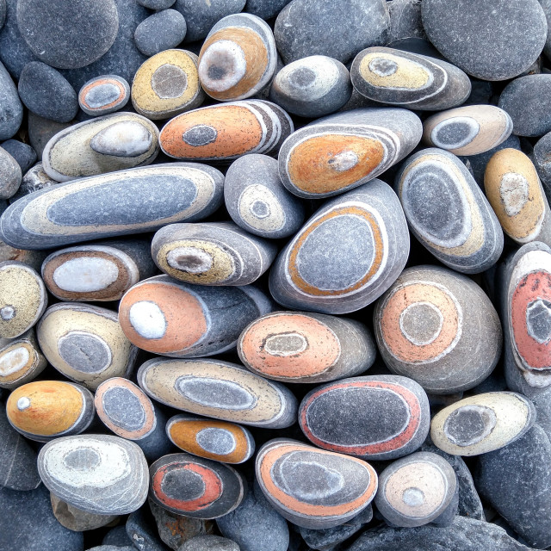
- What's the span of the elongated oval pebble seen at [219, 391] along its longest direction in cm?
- close to 8 cm
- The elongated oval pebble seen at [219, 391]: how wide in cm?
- I'd estimate 3 cm.
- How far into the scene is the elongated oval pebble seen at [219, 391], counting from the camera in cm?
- The camera is 43 cm from the elongated oval pebble seen at [219, 391].
